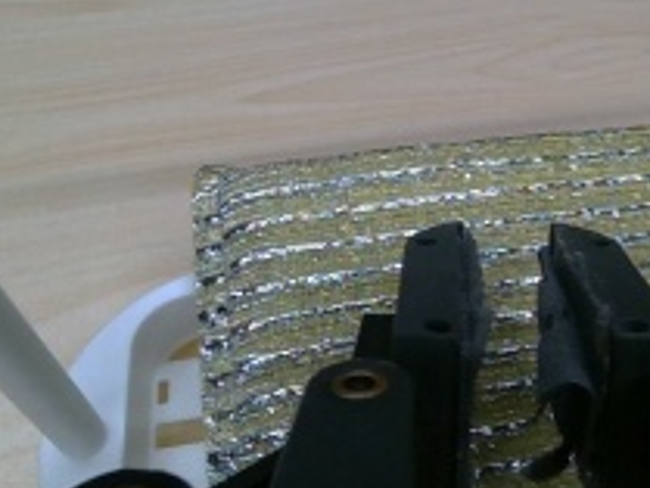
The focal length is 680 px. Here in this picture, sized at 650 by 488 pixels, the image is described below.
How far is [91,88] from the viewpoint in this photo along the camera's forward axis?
21.7cm

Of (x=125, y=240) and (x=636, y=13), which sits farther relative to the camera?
(x=636, y=13)

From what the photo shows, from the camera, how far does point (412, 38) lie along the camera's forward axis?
8.92 inches

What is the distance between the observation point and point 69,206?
0.621ft

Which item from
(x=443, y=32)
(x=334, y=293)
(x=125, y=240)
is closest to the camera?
(x=334, y=293)

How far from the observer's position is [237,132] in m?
0.203

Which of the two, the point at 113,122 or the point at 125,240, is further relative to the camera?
the point at 113,122

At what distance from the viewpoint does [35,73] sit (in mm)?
223

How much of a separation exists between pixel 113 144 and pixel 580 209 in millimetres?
138

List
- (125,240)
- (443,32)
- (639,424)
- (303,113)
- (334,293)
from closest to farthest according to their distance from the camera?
1. (639,424)
2. (334,293)
3. (125,240)
4. (303,113)
5. (443,32)

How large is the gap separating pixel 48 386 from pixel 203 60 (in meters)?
0.145

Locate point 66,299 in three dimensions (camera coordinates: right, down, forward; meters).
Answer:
(-0.059, 0.013, 0.171)

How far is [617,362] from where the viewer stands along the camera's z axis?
0.224ft

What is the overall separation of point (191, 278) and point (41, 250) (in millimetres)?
67

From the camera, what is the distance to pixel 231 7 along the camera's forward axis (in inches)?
9.46

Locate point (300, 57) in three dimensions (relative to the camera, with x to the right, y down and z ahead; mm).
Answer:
(-7, -60, 223)

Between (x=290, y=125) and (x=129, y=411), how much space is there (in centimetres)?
10.5

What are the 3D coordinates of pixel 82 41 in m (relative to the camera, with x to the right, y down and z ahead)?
(-0.075, -0.064, 0.232)

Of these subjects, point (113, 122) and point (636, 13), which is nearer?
point (113, 122)

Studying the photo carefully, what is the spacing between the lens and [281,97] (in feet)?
0.693

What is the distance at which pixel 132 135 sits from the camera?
0.670ft

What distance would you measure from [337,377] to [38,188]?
0.147m

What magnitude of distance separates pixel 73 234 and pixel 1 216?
0.020 meters
